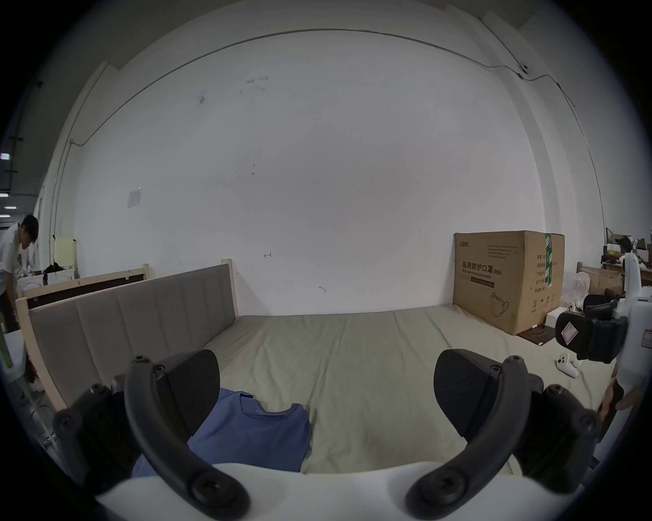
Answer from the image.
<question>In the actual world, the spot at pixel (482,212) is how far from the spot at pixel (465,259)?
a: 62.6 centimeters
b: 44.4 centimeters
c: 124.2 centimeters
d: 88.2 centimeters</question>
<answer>b</answer>
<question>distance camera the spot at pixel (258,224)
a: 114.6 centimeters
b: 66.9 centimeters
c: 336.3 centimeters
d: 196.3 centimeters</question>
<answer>a</answer>
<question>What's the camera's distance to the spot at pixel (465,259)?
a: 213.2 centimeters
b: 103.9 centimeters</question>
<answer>b</answer>
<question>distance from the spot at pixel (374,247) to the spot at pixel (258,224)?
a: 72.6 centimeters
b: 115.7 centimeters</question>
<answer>a</answer>
